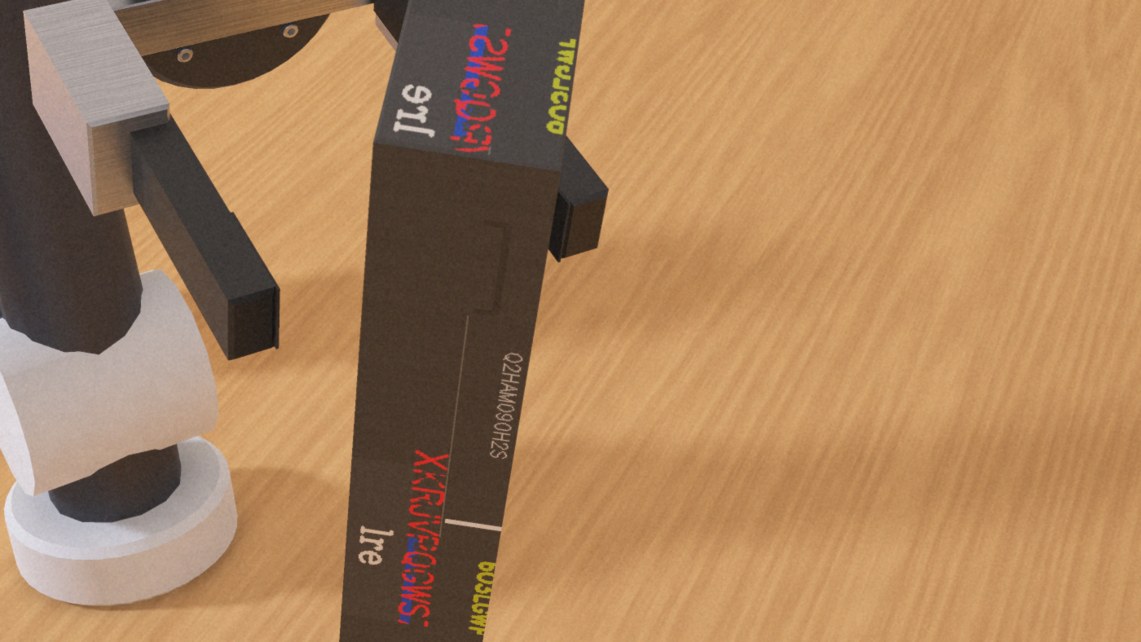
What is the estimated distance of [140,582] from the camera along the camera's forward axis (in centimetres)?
86.6

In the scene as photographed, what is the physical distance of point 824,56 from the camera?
1379mm

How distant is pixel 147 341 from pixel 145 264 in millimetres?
329

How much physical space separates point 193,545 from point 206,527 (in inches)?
0.42

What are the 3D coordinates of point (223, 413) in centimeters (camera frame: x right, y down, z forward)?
(-18.9, 5.0, 101.0)

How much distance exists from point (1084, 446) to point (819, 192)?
0.308 meters

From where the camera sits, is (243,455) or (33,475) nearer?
(33,475)

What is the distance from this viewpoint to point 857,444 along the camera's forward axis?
95.5 centimetres

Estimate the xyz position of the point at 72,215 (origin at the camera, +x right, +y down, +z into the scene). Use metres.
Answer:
(-0.216, -0.046, 0.806)

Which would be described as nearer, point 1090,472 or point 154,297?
point 154,297

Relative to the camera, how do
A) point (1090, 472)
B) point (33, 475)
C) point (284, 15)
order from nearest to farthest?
point (284, 15), point (33, 475), point (1090, 472)

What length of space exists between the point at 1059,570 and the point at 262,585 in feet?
1.227

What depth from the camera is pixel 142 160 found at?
0.483 meters

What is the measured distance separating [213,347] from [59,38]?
1.908ft

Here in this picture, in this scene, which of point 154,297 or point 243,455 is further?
point 243,455

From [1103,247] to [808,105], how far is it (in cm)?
26.8

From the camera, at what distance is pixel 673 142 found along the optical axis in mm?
1267

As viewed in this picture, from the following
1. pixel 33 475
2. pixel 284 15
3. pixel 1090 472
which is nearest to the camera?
pixel 284 15

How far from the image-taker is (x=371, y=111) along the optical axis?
133.7cm

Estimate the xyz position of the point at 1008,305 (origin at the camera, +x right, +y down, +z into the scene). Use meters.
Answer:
(0.252, -0.009, 1.064)

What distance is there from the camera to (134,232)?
1196 millimetres

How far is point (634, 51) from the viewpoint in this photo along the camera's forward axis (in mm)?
1405

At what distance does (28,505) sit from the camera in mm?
887
